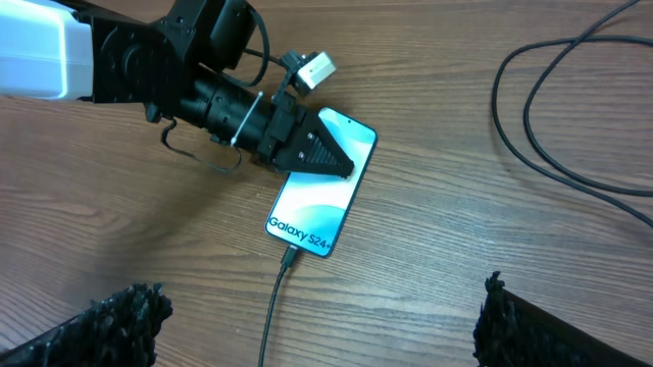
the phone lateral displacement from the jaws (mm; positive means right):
-15
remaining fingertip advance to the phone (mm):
247
